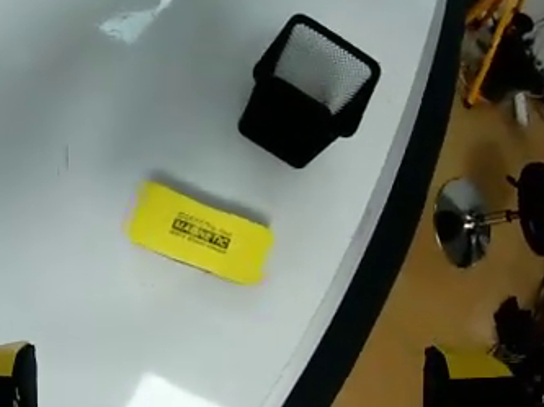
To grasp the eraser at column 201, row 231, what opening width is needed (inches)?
1.9 inches
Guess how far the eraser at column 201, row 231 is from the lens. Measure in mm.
261 millimeters
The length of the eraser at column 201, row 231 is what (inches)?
4.4 inches
